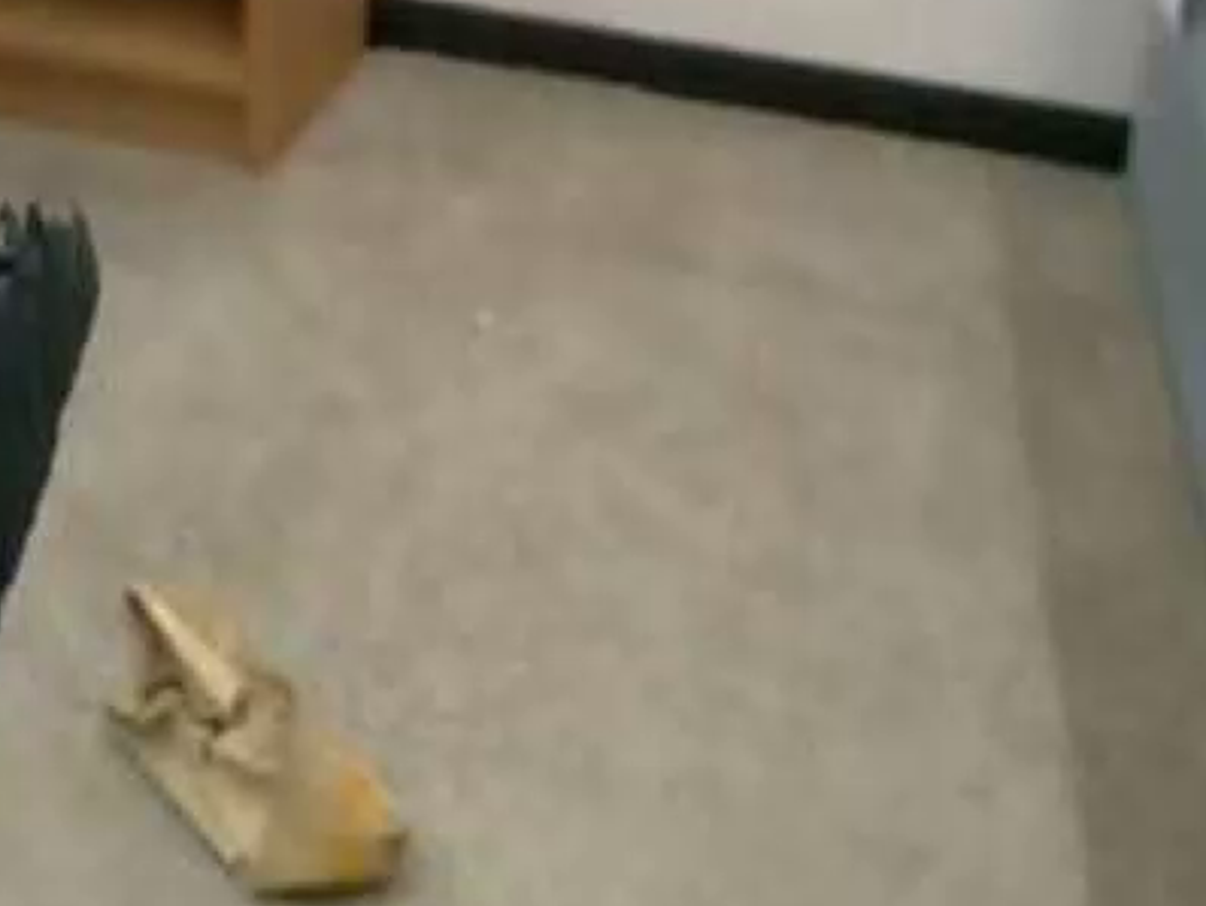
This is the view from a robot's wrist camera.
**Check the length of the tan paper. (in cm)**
16.0 cm

